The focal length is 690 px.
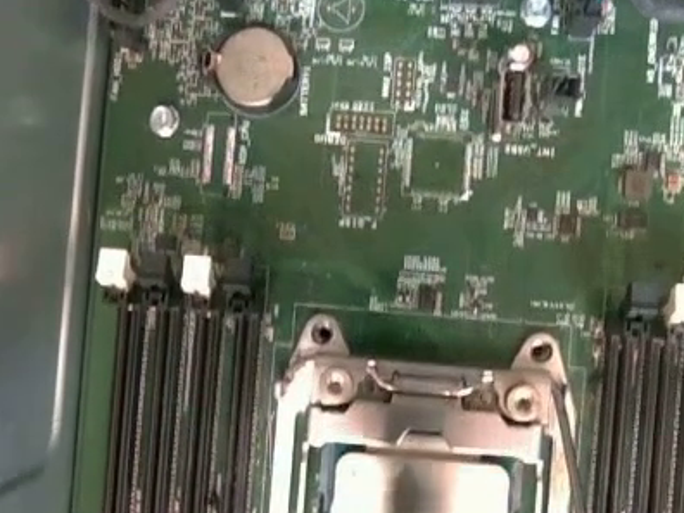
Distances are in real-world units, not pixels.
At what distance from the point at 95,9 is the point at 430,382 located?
0.127m

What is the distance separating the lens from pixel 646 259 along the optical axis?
171mm

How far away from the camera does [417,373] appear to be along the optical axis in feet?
0.554

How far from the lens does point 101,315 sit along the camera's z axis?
0.180 metres

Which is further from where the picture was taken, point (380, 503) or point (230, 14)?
point (230, 14)

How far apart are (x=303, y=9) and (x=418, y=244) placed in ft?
0.226

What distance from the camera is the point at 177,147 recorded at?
0.183 meters

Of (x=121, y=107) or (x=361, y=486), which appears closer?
(x=361, y=486)

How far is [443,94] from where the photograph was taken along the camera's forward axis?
17.9cm

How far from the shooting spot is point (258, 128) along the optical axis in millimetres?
182

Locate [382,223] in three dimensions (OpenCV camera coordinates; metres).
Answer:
(0.011, -0.008, 0.177)

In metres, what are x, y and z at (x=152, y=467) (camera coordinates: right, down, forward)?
(-0.049, 0.054, 0.176)

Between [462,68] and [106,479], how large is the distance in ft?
0.463

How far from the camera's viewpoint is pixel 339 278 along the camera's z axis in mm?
177

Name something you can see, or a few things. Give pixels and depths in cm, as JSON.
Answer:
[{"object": "board", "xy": [411, 163], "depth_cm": 17.8}, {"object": "chip", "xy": [418, 493], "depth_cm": 16.4}]

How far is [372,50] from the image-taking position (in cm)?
18.1

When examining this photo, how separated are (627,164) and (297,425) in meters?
0.107

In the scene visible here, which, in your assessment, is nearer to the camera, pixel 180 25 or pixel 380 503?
pixel 380 503
